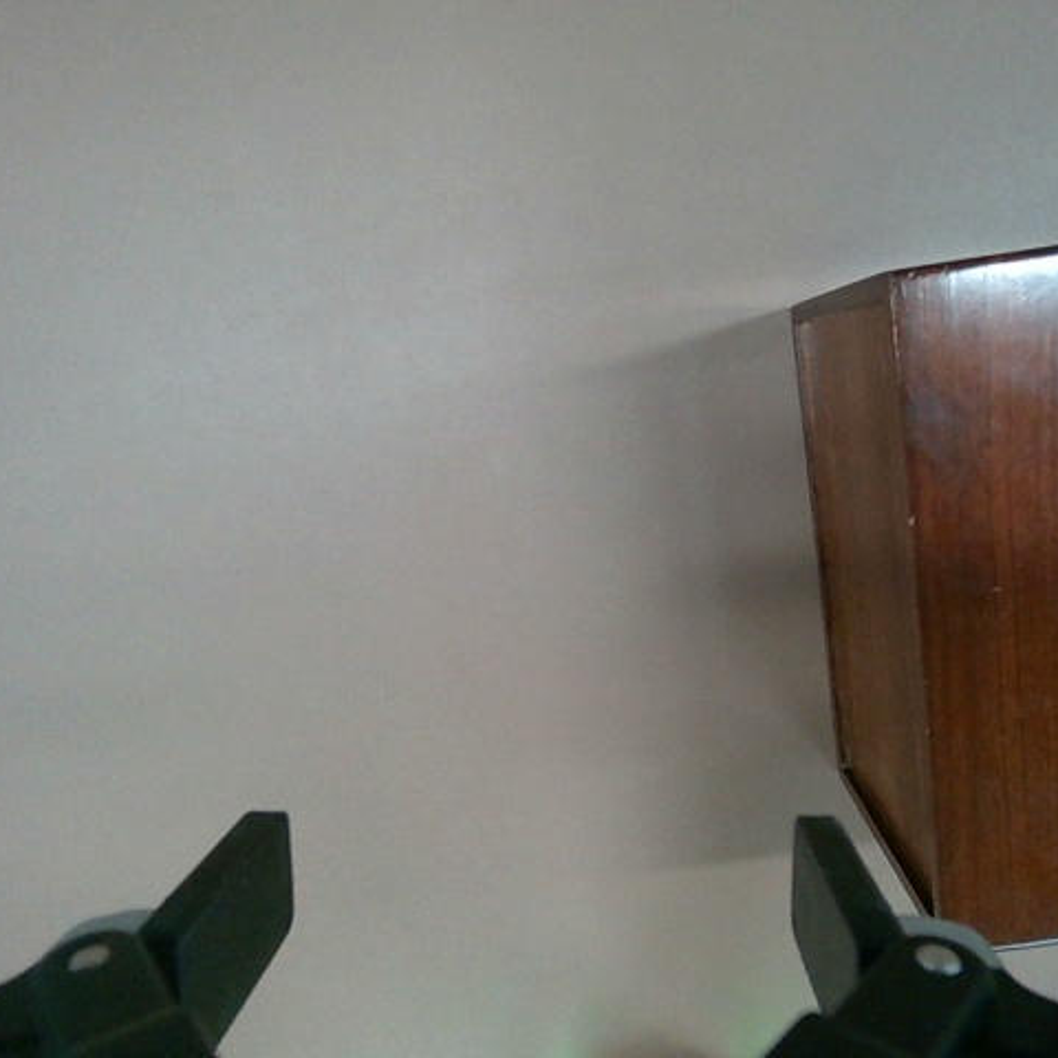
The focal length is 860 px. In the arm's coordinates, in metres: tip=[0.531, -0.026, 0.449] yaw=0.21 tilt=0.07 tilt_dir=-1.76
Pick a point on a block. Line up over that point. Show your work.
Block: pixel (1052, 430)
Where the gripper would land: (598, 530)
Gap right in the image ≈ 0.214 m
Gap up in the image ≈ 0.073 m
Image right, in the arm's axes = (cos(yaw), sin(yaw)) = (cos(0.21), sin(0.21)) = (0.978, 0.208)
Image up, in the arm's axes = (-sin(yaw), cos(yaw)) = (-0.208, 0.978)
Move = gap right · image right + gap up · image up = 0.214 · (0.978, 0.208) + 0.073 · (-0.208, 0.978) = (0.194, 0.116) m
New position = tip + move = (0.531, -0.026) + (0.194, 0.116) = (0.725, 0.090) m
Distance to move = √(0.194² + 0.116²) = 0.226 m
Lined up before moving (within 0.02 m)? 0.226 ≥ 0.02, so no
